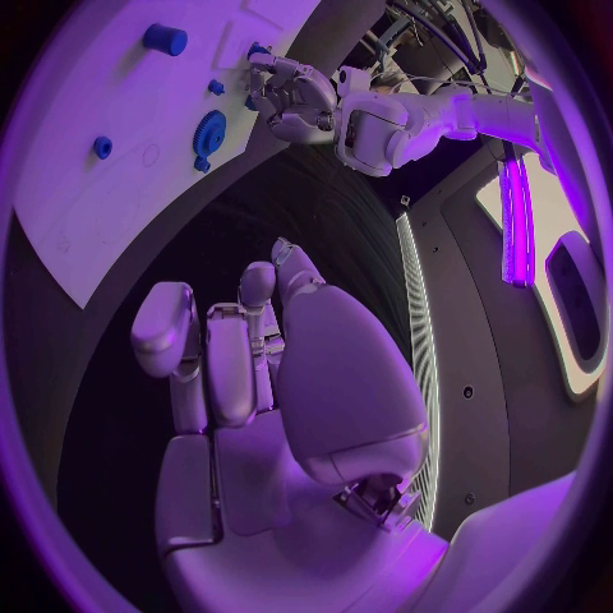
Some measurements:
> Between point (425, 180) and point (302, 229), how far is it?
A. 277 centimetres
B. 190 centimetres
A. 277 centimetres
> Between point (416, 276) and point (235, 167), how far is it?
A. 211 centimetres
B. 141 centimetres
A. 211 centimetres
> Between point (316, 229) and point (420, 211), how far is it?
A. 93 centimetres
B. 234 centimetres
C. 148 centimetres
B. 234 centimetres
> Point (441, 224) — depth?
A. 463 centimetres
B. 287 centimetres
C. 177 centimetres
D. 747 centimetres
C. 177 centimetres
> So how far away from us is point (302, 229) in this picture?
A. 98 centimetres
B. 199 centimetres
A. 98 centimetres
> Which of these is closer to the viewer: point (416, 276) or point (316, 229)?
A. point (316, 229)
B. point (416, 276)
A. point (316, 229)
